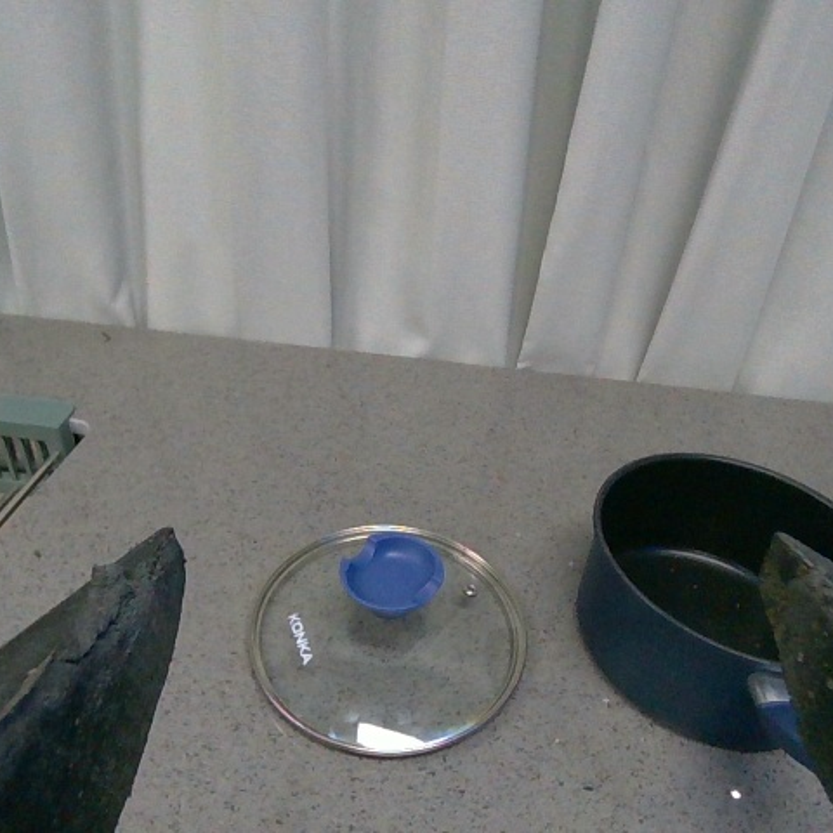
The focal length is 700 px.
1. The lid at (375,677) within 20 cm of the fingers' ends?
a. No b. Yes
a
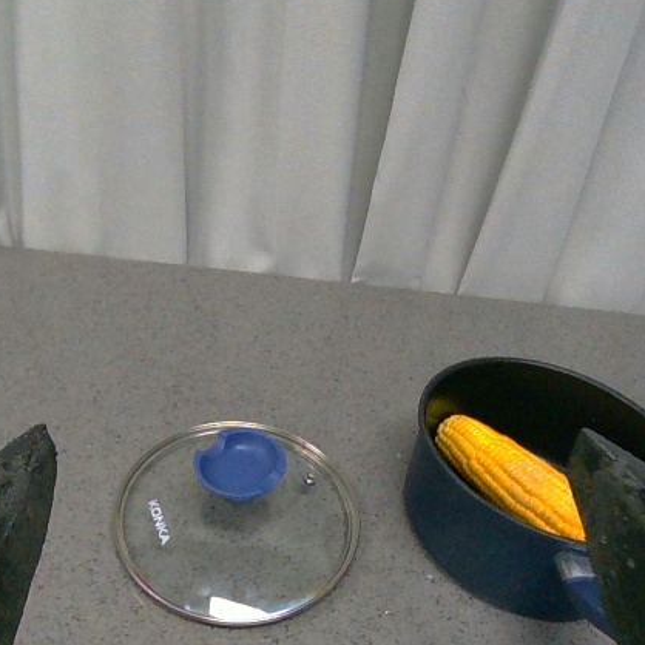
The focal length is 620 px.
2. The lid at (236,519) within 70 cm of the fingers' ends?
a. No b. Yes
b
